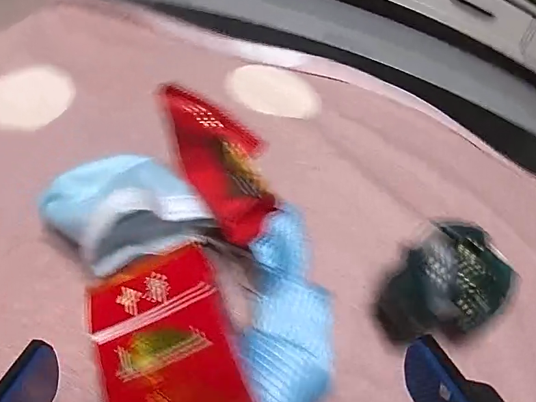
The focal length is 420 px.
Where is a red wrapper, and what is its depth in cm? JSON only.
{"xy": [221, 154], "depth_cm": 19.4}
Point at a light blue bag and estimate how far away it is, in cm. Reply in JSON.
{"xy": [111, 209], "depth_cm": 16.9}
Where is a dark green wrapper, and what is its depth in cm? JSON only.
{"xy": [453, 284], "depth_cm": 17.8}
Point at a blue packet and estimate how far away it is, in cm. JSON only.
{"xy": [289, 319], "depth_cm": 16.9}
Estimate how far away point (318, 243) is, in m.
0.23
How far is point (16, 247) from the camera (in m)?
0.20
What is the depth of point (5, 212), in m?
0.21
